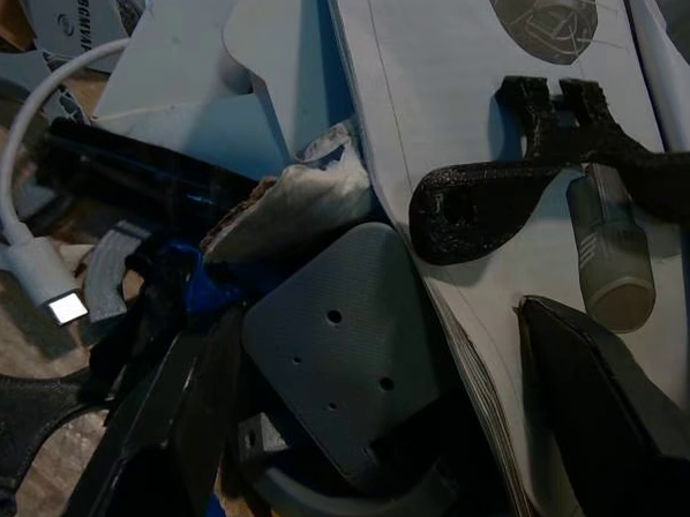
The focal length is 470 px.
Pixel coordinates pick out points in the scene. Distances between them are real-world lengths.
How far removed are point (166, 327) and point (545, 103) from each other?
0.352 ft

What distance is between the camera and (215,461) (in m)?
0.09

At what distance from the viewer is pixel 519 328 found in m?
0.10

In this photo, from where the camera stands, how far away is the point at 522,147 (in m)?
0.11

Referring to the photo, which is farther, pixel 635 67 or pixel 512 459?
pixel 635 67

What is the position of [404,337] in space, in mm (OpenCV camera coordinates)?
(13, 17, 100)

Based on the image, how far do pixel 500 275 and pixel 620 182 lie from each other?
0.144 ft

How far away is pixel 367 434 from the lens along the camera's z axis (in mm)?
111

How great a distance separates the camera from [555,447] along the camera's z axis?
0.308ft

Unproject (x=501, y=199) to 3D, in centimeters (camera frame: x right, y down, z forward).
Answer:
(3.2, -1.2, 9.5)

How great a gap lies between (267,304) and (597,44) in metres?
0.13

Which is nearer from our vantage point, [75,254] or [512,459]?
[512,459]

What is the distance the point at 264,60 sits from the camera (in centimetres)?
12.1

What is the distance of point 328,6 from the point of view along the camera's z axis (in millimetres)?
119

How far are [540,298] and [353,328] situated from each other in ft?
0.14

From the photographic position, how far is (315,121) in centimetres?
12.2

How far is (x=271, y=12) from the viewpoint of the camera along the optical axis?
0.12 meters

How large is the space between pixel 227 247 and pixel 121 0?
0.13 meters

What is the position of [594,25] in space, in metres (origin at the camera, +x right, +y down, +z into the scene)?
(0.078, -0.073, 0.144)

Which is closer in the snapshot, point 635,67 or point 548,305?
point 548,305

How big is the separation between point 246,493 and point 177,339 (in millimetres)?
65
